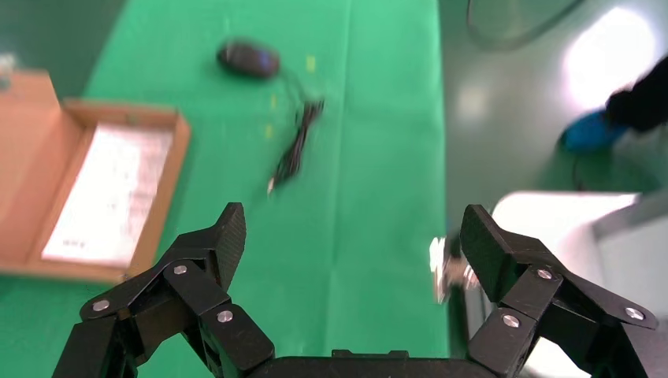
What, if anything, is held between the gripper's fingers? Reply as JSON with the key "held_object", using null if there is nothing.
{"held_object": null}

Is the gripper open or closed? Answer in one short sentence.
The gripper is open.

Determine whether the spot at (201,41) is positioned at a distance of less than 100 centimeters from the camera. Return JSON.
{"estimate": true}

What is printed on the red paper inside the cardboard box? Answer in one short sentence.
The paper in the box is white, not red, and its print is too blurry to read.

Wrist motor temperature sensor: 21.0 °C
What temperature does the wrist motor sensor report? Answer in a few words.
21.0 °C

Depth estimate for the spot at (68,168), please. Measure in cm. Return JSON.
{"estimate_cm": 48.5}

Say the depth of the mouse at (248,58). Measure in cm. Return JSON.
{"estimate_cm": 53.6}

